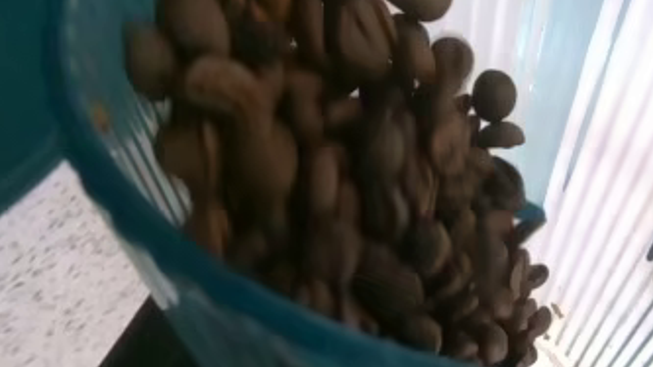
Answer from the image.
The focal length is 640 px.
### The spot at pixel (x=0, y=309) vs the spot at pixel (x=20, y=130): is the first one farther from the camera?
Yes.

### Can you tell me which is farther away, the spot at pixel (x=18, y=169) or the spot at pixel (x=50, y=348)?
spot at pixel (x=50, y=348)

### Not the pixel distance, the real one: how far is the spot at pixel (x=42, y=354) from the spot at pixel (x=2, y=256)? [centimeters] Just the number.
6.1

